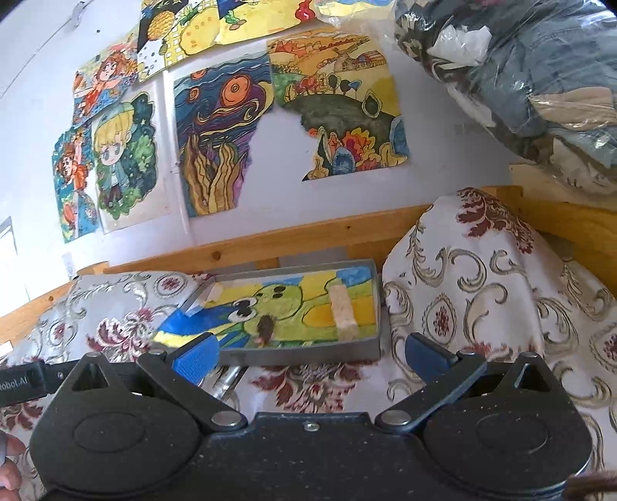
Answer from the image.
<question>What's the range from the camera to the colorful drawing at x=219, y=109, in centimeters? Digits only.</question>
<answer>57.2</answer>
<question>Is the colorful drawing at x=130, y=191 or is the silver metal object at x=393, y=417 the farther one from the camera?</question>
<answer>colorful drawing</answer>
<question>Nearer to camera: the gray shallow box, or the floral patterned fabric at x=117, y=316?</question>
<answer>gray shallow box</answer>
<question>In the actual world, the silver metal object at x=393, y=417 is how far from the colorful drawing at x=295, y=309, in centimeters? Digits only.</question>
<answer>43.3</answer>
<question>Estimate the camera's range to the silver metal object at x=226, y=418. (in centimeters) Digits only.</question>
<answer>5.5</answer>
